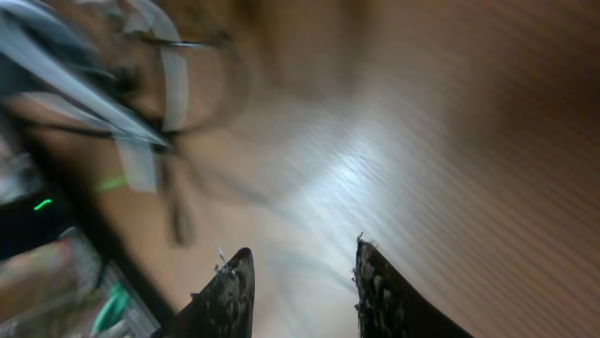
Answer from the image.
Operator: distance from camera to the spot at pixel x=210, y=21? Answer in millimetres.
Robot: Around 208 mm
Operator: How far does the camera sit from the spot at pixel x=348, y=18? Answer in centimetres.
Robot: Around 15.8 cm
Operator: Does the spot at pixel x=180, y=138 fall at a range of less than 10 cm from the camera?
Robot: No
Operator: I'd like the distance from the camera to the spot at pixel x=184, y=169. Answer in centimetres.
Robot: Around 25.9 cm
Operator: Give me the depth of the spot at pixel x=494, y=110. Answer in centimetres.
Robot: Around 13.4 cm
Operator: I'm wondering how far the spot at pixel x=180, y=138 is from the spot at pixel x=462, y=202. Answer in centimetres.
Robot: Around 21.0 cm
